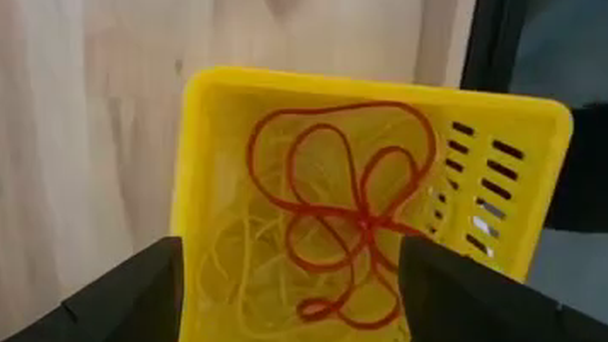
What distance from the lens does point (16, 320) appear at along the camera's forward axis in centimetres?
21.6

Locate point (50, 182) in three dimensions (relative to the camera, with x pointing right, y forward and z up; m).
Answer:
(-0.095, 0.198, -0.005)

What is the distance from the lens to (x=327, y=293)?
0.241 m

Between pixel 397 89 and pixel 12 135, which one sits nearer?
pixel 397 89

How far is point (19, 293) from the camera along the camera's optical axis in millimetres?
211

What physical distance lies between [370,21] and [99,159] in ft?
0.369

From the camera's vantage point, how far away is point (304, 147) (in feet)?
0.701

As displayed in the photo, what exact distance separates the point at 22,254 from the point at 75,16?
0.095 m

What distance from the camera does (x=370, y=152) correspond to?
0.724 ft

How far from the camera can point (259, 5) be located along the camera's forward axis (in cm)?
19.3

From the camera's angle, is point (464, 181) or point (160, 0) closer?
point (160, 0)

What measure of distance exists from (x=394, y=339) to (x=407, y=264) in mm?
159

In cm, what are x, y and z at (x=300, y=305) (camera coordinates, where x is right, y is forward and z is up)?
(-0.2, 24.0, -5.8)

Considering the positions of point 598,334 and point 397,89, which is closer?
point 598,334

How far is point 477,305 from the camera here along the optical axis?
3.20 inches

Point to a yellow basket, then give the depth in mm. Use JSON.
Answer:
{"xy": [499, 181], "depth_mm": 193}

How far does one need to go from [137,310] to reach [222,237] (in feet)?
0.489

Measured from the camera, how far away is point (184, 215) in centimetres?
15.5
